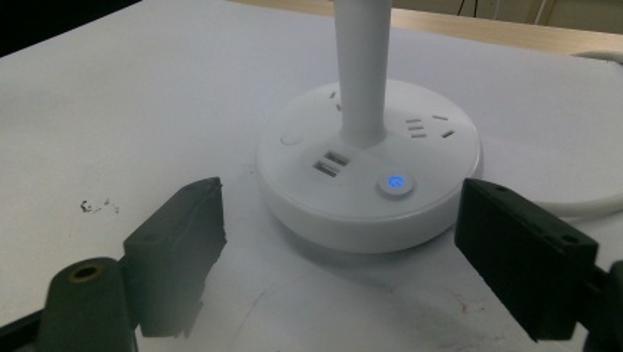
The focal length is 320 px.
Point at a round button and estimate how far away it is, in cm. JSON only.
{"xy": [394, 184], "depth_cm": 13.8}
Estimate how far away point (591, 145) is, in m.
0.18
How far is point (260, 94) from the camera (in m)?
0.26
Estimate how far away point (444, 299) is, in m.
0.13
